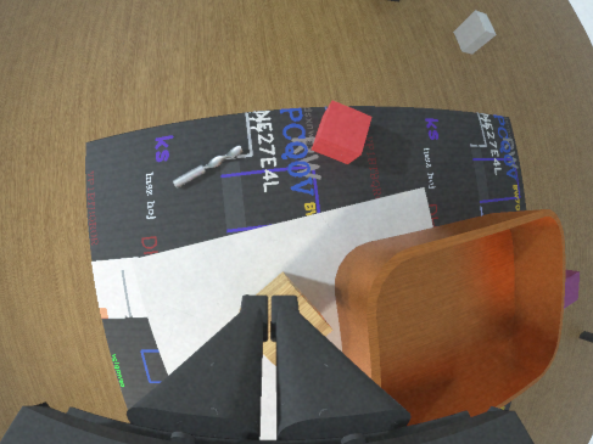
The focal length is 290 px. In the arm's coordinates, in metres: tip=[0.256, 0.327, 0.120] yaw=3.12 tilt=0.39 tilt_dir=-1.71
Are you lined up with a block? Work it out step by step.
Block: pixel (341, 133)
Where the gripper would land: (262, 260)
Error right in the image ≈ 0.070 m
Error up in the image ≈ 0.118 m
Image right, in the arm's axes = (cos(yaw), sin(yaw)) = (cos(3.12), sin(3.12)) = (-1.000, 0.022)
Image up, in the arm's axes = (-sin(yaw), cos(yaw)) = (-0.022, -1.000)
Move = error right × image right + error up × image up = 0.070 × (-1.000, 0.022) + 0.118 × (-0.022, -1.000) = (-0.073, -0.116) m
Goal = tip + move = (0.256, 0.327) + (-0.073, -0.116) = (0.183, 0.211) m
Length of the move = √((-0.073)² + (-0.116)²) = 0.137 m
Lined up (within 0.02 m)? 0.137 ≥ 0.02, so no
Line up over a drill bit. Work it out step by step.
Drill bit: pixel (202, 168)
Where the gripper would land: (262, 260)
Error right in the image ≈ -0.058 m
Error up in the image ≈ 0.090 m
Image right, in the arm's axes = (cos(yaw), sin(yaw)) = (cos(3.12), sin(3.12)) = (-1.000, 0.022)
Image up, in the arm's axes = (-sin(yaw), cos(yaw)) = (-0.022, -1.000)
Move = error right × image right + error up × image up = -0.058 × (-1.000, 0.022) + 0.090 × (-0.022, -1.000) = (0.056, -0.091) m
Goal = tip + move = (0.256, 0.327) + (0.056, -0.091) = (0.312, 0.236) m
Length of the move = √(0.056² + (-0.091)²) = 0.107 m
Lined up already (within 0.02 m)? 0.107 ≥ 0.02, so no
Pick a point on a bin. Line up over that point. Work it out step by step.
Bin: pixel (456, 310)
Where the gripper would land: (262, 260)
Error right in the image ≈ 0.234 m
Error up in the image ≈ -0.067 m
Image right, in the arm's axes = (cos(yaw), sin(yaw)) = (cos(3.12), sin(3.12)) = (-1.000, 0.022)
Image up, in the arm's axes = (-sin(yaw), cos(yaw)) = (-0.022, -1.000)
Move = error right × image right + error up × image up = 0.234 × (-1.000, 0.022) + (-0.067) × (-0.022, -1.000) = (-0.233, 0.072) m
Goal = tip + move = (0.256, 0.327) + (-0.233, 0.072) = (0.023, 0.399) m
Length of the move = √((-0.233)² + 0.072²) = 0.244 m
Lined up already (within 0.02 m)? 0.244 ≥ 0.02, so no
